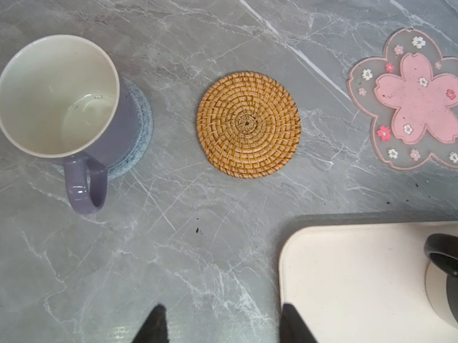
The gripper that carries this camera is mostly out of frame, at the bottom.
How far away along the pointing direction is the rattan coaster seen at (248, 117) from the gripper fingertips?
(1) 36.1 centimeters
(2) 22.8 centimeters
2
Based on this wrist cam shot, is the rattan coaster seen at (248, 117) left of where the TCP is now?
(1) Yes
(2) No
2
